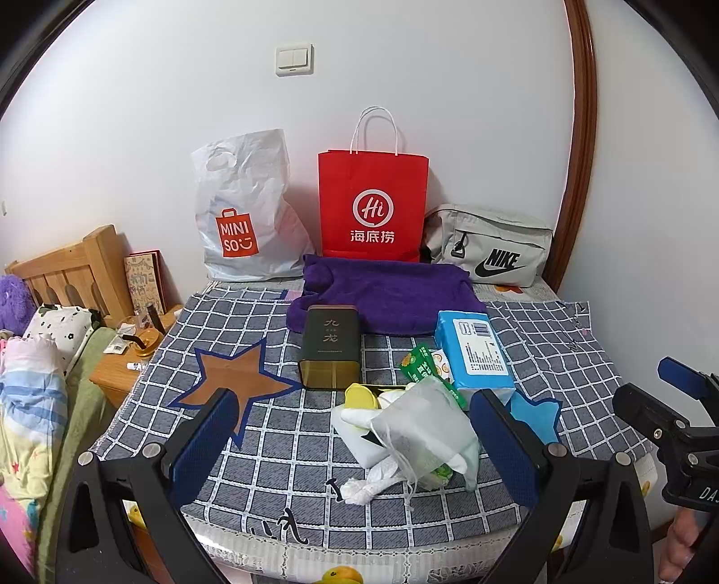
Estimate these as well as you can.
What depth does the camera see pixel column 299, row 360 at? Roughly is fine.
13 in

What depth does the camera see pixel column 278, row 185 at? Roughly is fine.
18 in

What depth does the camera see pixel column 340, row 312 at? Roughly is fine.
16 in

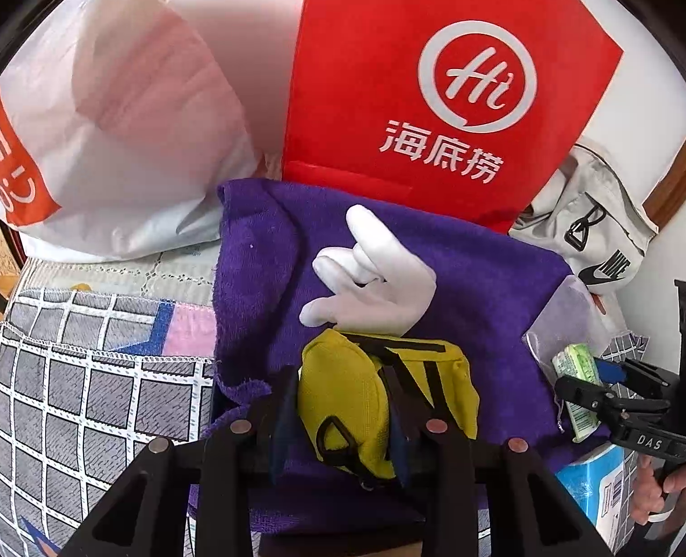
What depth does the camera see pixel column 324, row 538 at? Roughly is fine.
3 in

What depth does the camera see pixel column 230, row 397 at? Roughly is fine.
4 in

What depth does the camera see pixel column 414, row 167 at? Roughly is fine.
7 in

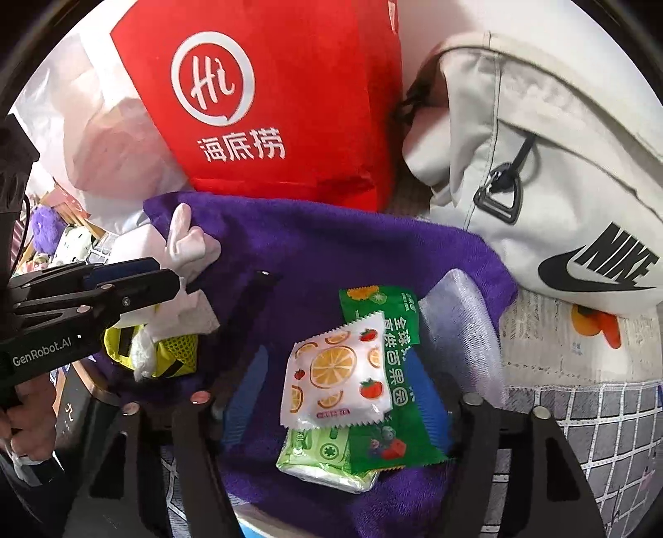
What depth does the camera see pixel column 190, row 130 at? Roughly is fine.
7 in

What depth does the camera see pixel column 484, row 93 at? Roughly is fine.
4 in

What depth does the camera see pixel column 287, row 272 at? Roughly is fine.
8 in

